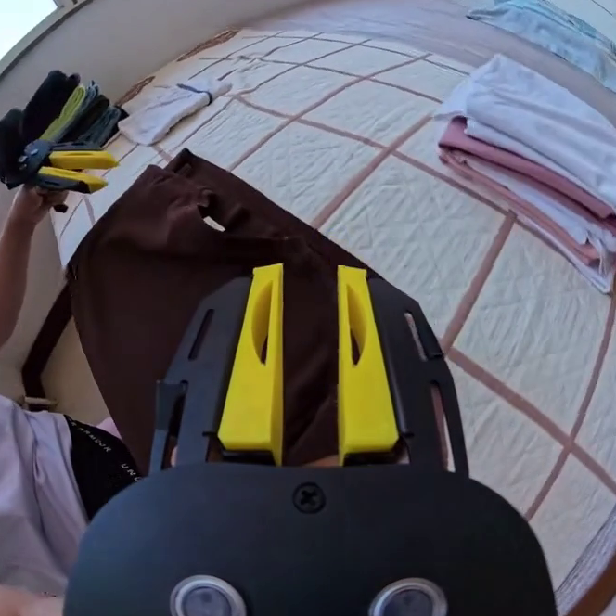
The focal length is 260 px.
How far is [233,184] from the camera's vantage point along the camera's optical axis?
35.1cm

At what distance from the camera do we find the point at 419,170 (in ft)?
1.003

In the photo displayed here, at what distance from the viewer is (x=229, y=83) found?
491 millimetres

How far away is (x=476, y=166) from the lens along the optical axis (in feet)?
0.826

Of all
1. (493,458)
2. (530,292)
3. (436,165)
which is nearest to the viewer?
(493,458)

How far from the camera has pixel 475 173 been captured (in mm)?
262

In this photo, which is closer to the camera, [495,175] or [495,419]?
[495,419]

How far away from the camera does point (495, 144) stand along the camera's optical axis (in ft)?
0.681

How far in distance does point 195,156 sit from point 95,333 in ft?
1.108

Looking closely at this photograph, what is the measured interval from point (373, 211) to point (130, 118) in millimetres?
819

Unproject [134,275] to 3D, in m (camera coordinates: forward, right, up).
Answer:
(0.324, -0.250, 0.046)

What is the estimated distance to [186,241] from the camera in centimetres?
30.4

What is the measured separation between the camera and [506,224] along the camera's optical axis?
25.7cm

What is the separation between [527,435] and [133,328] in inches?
18.55

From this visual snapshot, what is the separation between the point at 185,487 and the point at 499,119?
36.1cm

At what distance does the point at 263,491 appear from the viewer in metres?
0.046

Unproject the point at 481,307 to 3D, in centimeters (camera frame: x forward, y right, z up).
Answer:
(23.4, 18.1, 0.0)

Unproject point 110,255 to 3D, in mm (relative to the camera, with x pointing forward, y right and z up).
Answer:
(344, -318, 83)

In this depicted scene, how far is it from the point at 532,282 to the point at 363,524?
31.8 centimetres

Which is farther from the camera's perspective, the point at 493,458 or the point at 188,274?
the point at 188,274

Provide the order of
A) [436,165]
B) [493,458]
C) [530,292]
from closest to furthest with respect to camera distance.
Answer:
[493,458] < [530,292] < [436,165]

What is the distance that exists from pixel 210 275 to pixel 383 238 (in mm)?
207

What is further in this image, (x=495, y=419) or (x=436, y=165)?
(x=436, y=165)
